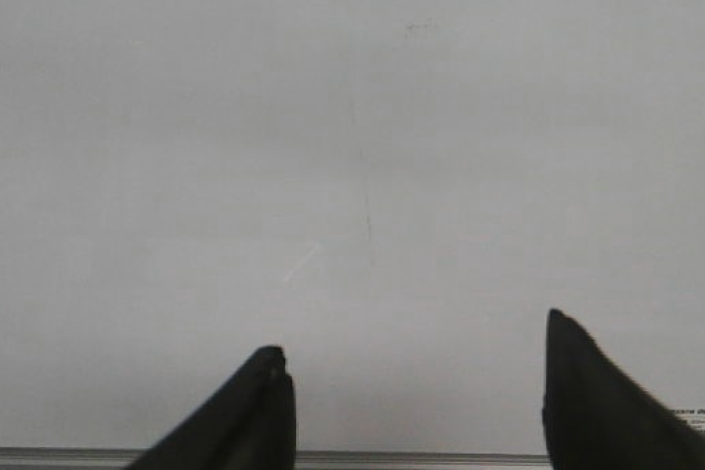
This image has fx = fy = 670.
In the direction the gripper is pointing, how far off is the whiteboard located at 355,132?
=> Still 19 cm.
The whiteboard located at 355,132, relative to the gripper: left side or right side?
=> Easy: left.
